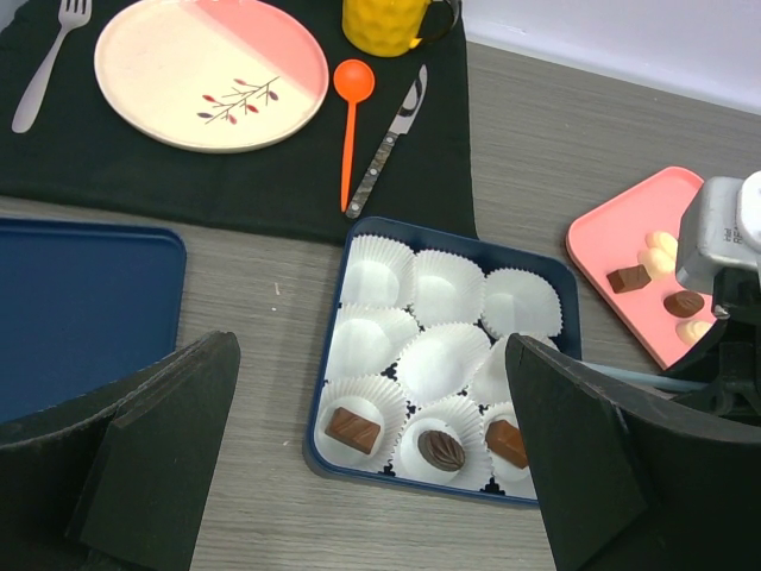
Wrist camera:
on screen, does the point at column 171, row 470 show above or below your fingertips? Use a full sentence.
In the 2D image, the point at column 171, row 470 is below the fingertips.

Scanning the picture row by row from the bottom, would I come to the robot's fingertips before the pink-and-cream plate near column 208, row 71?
Yes.

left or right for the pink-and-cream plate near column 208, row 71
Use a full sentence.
From the hand's current position, the pink-and-cream plate near column 208, row 71 is to the left.

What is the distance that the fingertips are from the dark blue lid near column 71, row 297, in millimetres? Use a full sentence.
Right now, the dark blue lid near column 71, row 297 is 287mm from the gripper tips.

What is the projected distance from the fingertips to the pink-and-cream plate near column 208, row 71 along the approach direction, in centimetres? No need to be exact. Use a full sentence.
The forward offset of the pink-and-cream plate near column 208, row 71 from the gripper's fingertips along the approach axis is 35cm.

